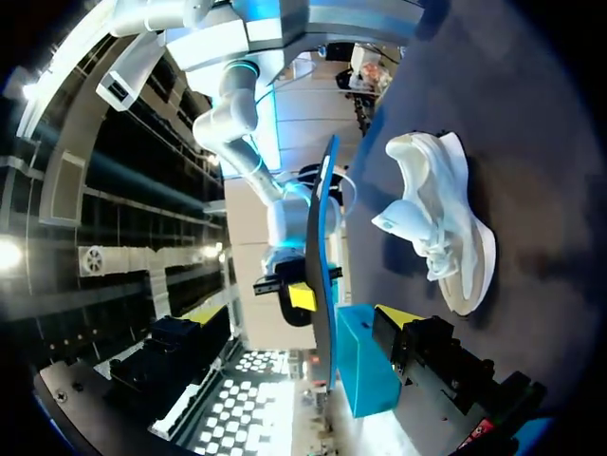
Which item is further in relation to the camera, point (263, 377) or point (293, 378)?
point (263, 377)

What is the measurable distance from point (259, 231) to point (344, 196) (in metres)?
1.454

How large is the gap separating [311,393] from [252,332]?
367.6cm

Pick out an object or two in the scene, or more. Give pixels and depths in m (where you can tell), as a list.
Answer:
- shoe (441, 229): 0.201 m
- insole (324, 267)

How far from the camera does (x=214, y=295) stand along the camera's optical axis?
634.7 cm

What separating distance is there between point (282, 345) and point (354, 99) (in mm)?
3564

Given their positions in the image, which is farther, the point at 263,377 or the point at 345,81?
the point at 263,377

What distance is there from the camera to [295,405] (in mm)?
4197

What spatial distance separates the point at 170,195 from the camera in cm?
457.3

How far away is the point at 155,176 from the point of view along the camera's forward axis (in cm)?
396.4

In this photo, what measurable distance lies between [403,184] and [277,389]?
6.420 meters

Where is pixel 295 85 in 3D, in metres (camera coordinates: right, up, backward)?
(-0.095, 2.108, -2.327)

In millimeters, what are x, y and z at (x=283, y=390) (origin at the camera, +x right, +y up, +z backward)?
(-559, -4660, -4565)

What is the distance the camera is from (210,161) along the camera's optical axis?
652.6cm

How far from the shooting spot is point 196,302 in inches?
213.57

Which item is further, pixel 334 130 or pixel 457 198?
pixel 334 130

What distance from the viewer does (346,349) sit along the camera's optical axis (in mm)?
767

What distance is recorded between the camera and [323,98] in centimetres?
235.2
